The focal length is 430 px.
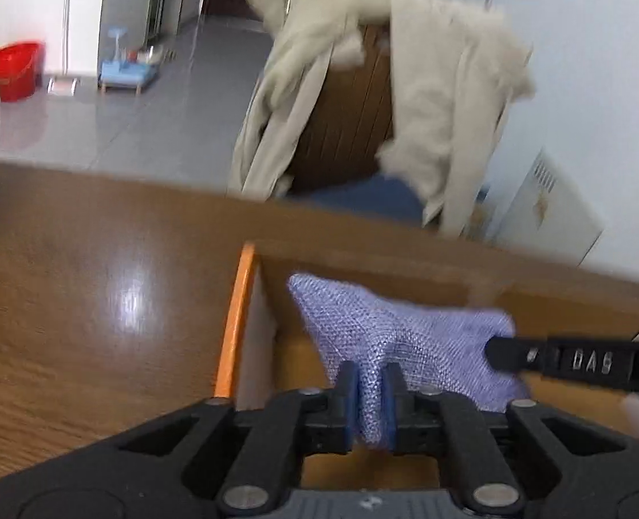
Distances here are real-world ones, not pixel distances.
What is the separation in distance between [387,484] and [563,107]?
51.24 inches

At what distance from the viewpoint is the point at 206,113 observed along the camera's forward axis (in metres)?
2.141

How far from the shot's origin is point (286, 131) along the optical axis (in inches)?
30.87

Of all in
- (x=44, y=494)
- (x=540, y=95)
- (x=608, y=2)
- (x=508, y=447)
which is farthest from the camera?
(x=540, y=95)

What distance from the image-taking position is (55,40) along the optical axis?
1909mm

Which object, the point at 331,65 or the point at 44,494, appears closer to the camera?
the point at 44,494

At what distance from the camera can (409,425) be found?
9.0 centimetres

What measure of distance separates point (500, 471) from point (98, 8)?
259.7 cm

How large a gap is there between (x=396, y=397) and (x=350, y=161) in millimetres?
790

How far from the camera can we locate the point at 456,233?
896 mm

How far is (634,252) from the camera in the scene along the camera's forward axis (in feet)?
2.562

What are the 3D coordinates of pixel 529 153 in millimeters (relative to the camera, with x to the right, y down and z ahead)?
(697, -364, 1286)

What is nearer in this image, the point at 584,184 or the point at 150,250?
the point at 150,250

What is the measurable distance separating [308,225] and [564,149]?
108.3 centimetres

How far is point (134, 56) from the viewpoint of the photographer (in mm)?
2245

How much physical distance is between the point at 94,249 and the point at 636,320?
0.416 m

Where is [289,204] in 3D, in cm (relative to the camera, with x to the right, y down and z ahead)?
(-2.7, -4.8, 37.4)

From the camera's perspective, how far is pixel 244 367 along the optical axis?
0.581ft

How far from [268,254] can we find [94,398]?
126 millimetres

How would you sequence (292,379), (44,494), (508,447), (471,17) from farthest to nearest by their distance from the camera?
(471,17)
(292,379)
(508,447)
(44,494)

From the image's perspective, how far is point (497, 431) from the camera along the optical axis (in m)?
0.085

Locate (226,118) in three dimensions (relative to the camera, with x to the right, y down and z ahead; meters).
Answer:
(-0.504, -0.742, 2.145)

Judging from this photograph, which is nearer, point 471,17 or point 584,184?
point 471,17
